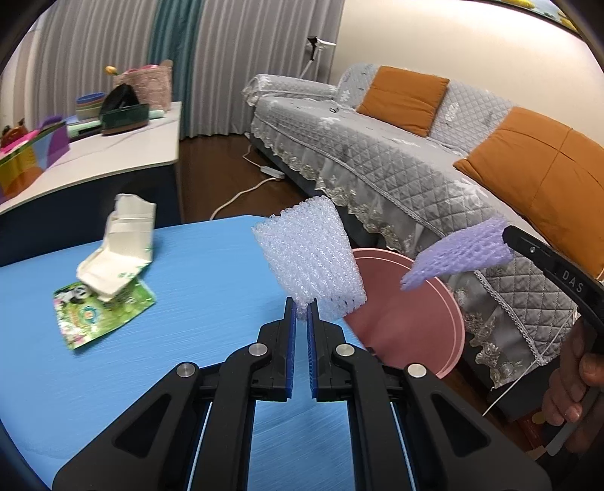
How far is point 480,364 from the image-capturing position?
0.393 meters

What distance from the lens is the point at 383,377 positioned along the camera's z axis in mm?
63

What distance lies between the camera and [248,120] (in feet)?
6.272

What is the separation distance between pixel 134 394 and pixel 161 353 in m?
0.050

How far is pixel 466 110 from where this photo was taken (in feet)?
2.658

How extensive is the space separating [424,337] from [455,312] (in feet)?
0.272

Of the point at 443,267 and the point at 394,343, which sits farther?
the point at 394,343

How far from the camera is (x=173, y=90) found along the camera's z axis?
1.381 meters

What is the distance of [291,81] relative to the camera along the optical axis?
4.547 feet

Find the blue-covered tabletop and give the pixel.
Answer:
[211,264]

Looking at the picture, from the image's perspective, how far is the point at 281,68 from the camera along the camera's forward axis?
170.2 cm

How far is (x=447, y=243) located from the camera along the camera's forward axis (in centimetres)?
21.6

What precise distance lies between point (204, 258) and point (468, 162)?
2.123 ft

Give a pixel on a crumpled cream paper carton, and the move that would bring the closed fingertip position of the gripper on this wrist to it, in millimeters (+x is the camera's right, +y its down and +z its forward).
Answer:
[118, 251], offset (-231, -28, 96)

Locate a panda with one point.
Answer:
[99,314]

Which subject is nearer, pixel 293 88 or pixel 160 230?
pixel 160 230

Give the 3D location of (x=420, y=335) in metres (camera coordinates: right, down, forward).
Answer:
(0.222, 0.167, 0.372)

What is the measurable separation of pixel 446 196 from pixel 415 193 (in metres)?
0.092

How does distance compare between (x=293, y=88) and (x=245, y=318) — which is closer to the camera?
(x=245, y=318)

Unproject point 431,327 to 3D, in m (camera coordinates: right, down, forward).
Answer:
(0.230, 0.145, 0.351)
